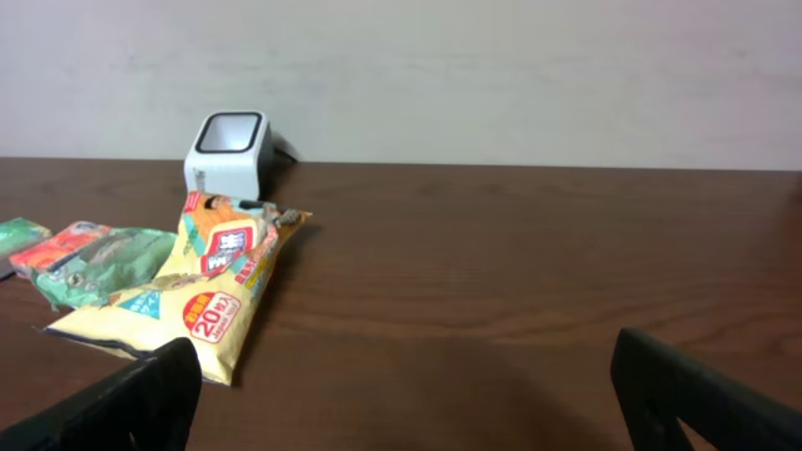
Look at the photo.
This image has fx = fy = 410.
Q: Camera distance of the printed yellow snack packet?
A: The distance between the lens and the printed yellow snack packet is 28.9 centimeters.
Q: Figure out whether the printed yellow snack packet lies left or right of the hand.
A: The lateral correction needed for the printed yellow snack packet is to the left.
